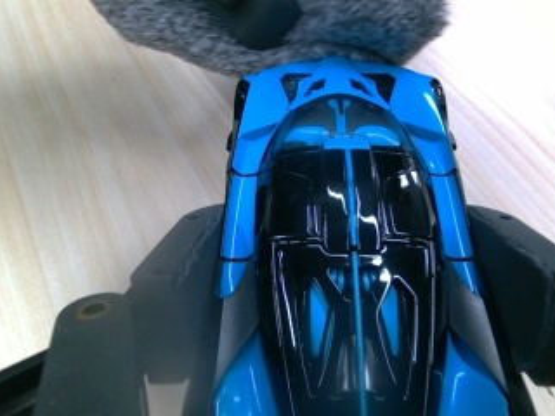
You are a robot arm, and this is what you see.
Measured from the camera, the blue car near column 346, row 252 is 7.1 centimeters away.
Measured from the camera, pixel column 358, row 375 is 6.3 centimeters away.
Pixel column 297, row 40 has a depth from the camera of 13.8 centimeters.
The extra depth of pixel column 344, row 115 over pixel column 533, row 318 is 2.9 centimeters.
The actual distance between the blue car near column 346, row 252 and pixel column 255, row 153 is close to 3.5 centimeters.
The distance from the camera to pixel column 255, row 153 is 9.2 centimeters.
